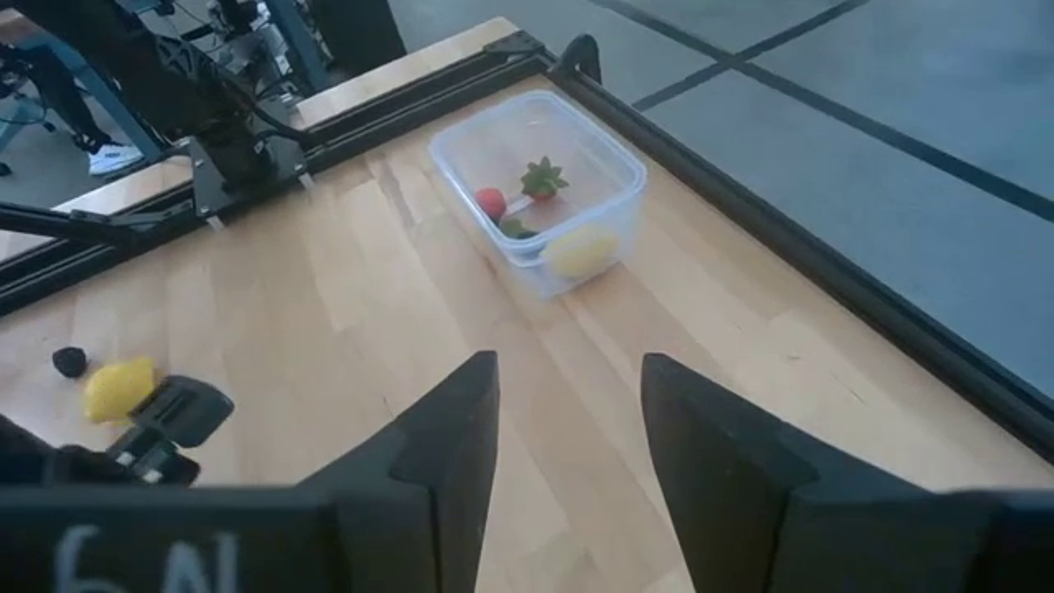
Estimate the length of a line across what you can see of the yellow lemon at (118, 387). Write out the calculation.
True size ≈ 4.5 cm
Opposite edges: (112, 364), (126, 416)
Apparent size = √((126 - 112)² + (416 - 364)²) = 54 px
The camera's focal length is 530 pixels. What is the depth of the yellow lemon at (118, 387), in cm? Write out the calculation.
Distance = focal length · true size / apparent size = 530 · 4.5 / 54 = 44.2 cm
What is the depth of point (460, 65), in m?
0.705
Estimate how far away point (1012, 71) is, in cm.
179.7
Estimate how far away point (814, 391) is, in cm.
34.3
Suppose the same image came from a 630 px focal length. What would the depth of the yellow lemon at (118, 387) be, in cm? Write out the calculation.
Distance = focal length · true size / apparent size = 630 · 4.5 / 54 = 52.5 cm
